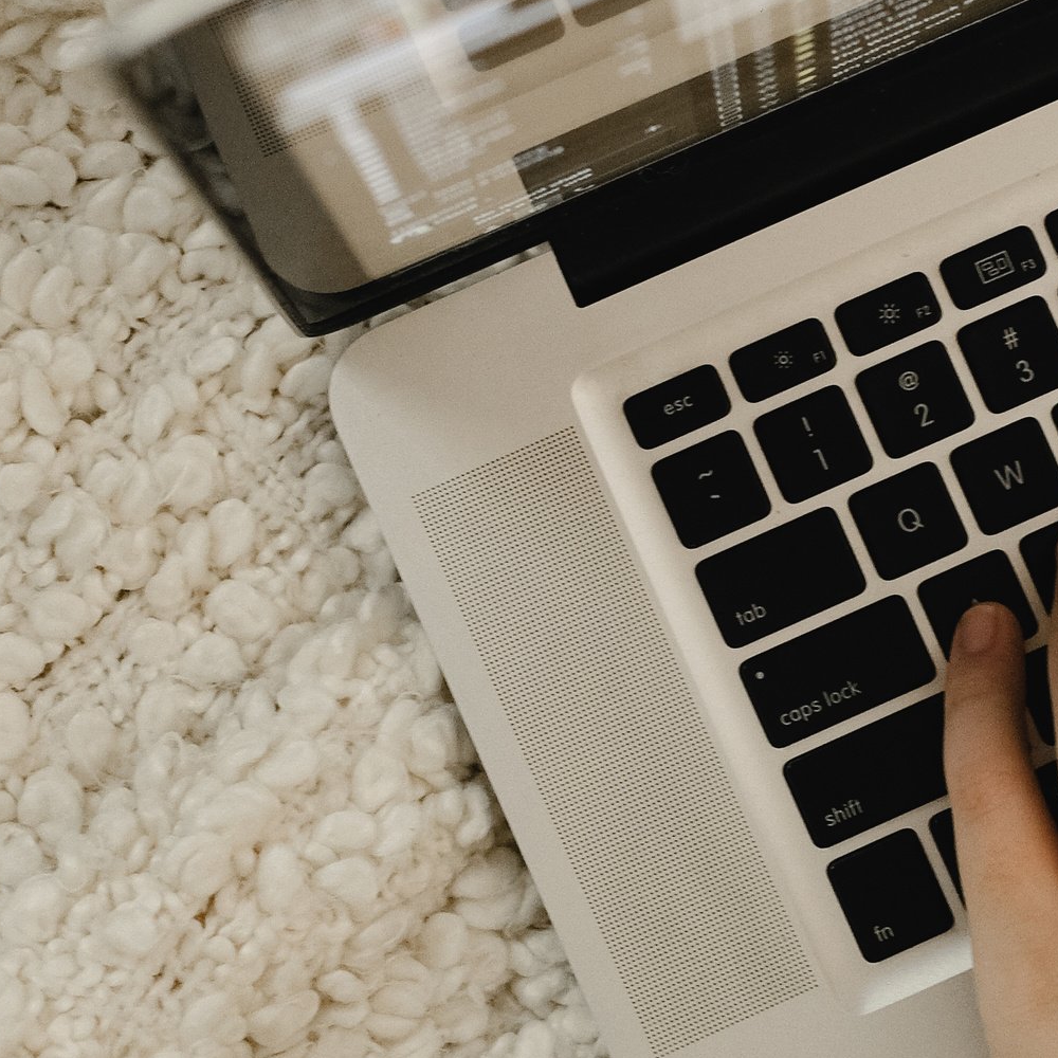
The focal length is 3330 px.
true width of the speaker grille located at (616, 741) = 29 mm
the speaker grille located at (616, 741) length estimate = 103 mm
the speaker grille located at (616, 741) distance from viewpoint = 564 mm
